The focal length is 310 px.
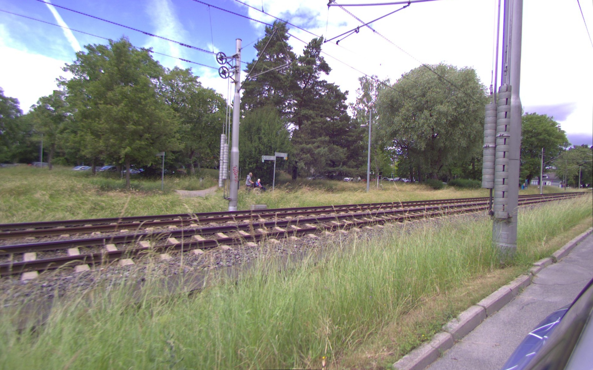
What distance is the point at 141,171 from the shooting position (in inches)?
1282

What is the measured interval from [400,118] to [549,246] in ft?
114

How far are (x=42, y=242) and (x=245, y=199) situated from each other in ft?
36.3

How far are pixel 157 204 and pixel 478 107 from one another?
3775cm

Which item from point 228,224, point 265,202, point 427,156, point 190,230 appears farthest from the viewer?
point 427,156

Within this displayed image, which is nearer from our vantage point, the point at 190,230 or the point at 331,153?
the point at 190,230

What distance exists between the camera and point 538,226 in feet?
28.5

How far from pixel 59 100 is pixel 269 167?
1033 inches

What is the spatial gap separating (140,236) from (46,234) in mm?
2437

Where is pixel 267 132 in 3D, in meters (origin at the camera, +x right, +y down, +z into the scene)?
(-2.08, -3.97, 25.92)

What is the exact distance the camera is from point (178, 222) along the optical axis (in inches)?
376

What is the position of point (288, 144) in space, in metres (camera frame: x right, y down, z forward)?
(-0.38, -2.98, 25.83)

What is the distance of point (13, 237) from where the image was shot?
7.01m

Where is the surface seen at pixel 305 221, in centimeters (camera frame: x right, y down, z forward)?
(44, 132, 1056)

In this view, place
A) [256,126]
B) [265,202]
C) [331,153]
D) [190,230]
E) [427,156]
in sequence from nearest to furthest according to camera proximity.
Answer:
1. [190,230]
2. [265,202]
3. [256,126]
4. [331,153]
5. [427,156]

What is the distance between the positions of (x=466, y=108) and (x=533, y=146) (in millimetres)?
40312

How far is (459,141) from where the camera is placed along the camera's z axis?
3835 cm

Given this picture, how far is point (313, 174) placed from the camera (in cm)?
2929

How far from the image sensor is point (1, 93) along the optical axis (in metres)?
53.6

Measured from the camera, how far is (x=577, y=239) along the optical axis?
7.92 metres

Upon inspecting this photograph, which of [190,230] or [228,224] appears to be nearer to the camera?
[190,230]

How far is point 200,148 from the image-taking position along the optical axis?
35.5 m

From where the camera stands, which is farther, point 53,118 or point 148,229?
point 53,118
